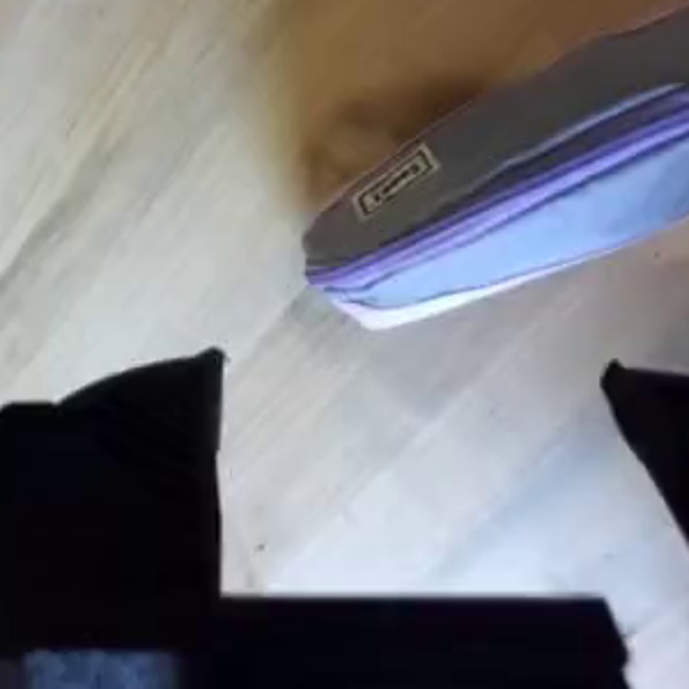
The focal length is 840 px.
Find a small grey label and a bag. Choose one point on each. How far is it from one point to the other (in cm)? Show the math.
Small grey label: pixel (419, 164), depth: about 33.9 cm
Bag: pixel (678, 109), depth: about 29.2 cm
Offset across the image: about 8.1 cm
Depth offset = 33.9 - 29.2 = 4.7 cm
Distance = sqrt(offset across the image^2 + depth offset^2) = sqrt(8.1^2 + 4.7^2) = 9.4 cm
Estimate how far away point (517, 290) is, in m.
0.401
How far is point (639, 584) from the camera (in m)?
0.405
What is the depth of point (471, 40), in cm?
39.0
